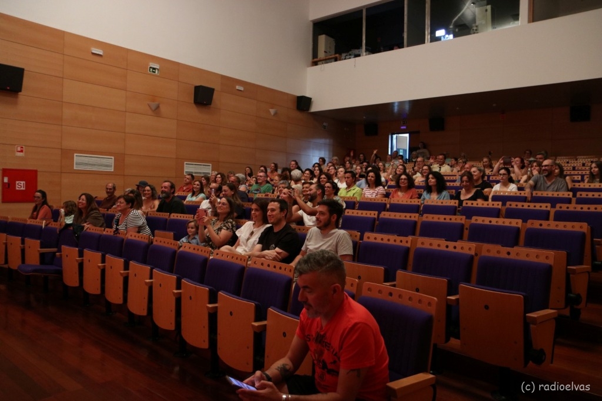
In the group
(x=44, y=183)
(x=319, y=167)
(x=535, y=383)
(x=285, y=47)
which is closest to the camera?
(x=535, y=383)

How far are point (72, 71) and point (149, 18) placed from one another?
5.39ft

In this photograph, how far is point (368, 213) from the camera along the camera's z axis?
3680 millimetres

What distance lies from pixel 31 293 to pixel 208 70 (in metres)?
5.38

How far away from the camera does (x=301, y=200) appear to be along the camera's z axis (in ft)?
11.1

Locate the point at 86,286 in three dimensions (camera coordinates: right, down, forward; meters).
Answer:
(-1.70, 0.68, 3.25)

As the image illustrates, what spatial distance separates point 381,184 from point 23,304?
3.72 metres

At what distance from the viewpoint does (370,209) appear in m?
4.26

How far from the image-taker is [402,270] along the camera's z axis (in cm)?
230

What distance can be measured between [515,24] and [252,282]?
7.04 m

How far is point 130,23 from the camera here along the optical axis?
6707 mm

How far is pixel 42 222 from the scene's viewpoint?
4312mm

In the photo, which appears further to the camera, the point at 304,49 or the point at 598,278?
the point at 304,49

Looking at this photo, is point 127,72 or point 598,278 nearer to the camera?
point 598,278

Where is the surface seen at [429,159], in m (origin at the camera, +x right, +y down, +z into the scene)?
(2.81, -0.89, 8.98)

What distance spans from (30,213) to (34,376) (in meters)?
4.40

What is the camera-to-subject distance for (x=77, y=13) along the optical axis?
6109 mm

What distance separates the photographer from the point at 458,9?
7.77m

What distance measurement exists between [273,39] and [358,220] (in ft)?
22.0

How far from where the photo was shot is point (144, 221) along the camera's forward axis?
3.83 meters

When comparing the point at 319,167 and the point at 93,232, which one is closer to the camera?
the point at 93,232

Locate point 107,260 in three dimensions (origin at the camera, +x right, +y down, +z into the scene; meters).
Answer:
(-1.44, 0.45, 3.06)

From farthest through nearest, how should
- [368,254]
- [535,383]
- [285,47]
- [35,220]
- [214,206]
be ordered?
[285,47]
[35,220]
[214,206]
[368,254]
[535,383]
